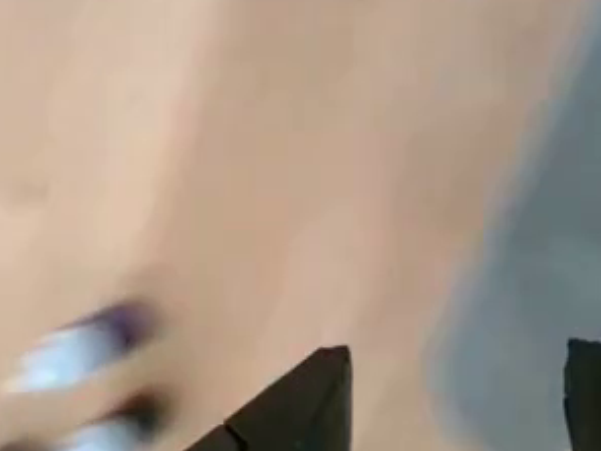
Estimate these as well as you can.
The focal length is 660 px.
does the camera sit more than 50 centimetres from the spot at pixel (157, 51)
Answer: no
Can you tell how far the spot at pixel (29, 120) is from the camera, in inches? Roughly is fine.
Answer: 9 inches or so.
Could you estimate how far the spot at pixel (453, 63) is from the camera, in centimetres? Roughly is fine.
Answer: 19 centimetres, roughly.
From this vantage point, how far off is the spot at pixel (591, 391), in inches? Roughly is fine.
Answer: Its depth is about 3 inches.
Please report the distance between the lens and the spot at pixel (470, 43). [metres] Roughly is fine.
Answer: About 0.18 metres.
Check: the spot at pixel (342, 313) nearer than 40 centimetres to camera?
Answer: yes
